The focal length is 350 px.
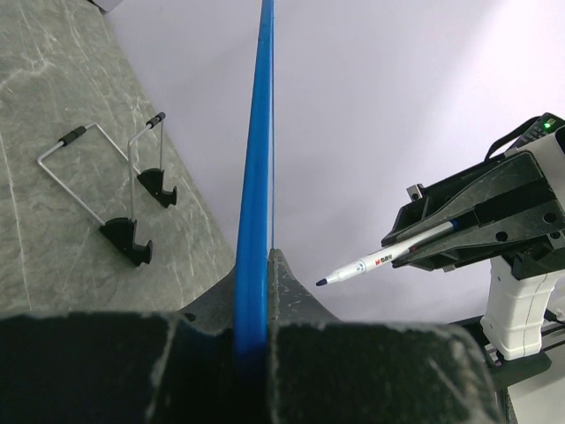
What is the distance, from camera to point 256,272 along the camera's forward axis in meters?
0.071

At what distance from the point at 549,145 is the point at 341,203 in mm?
503

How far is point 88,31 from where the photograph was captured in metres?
0.630

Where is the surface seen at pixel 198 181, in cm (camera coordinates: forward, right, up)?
(76.0, -18.3, 7.2)

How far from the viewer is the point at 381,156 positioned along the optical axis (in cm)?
71.8

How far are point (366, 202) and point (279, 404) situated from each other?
2.402ft

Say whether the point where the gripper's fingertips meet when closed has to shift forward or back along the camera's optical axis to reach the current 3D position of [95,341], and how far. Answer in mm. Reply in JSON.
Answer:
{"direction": "back", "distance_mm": 116}

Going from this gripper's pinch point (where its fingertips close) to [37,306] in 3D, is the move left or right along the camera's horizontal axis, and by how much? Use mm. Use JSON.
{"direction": "left", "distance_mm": 216}

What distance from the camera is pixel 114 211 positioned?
18.35 inches

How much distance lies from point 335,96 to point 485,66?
293 mm

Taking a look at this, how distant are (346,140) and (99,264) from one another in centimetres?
52.0

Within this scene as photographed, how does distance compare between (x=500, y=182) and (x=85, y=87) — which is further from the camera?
(x=85, y=87)

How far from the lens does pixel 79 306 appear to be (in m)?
0.350

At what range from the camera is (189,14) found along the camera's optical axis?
72.4 cm

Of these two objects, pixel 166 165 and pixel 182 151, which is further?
pixel 182 151

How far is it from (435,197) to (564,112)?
1.938 feet

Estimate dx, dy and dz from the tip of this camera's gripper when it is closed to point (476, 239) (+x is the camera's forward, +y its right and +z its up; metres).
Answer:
(0.090, 0.142, 0.000)

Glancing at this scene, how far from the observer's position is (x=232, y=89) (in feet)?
2.419

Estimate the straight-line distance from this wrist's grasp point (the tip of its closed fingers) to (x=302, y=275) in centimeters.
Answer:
64.9

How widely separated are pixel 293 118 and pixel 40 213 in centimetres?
50.5

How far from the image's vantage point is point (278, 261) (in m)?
0.124

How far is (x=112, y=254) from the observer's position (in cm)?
42.6

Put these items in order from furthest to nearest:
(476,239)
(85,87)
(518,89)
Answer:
(518,89)
(85,87)
(476,239)

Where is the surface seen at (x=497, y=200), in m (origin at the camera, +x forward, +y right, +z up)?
(0.256, 0.162, 0.011)

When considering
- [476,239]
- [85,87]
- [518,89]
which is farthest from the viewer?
[518,89]

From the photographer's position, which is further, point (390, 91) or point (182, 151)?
point (182, 151)

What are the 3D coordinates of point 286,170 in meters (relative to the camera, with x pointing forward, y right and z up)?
(0.749, 0.011, 0.095)
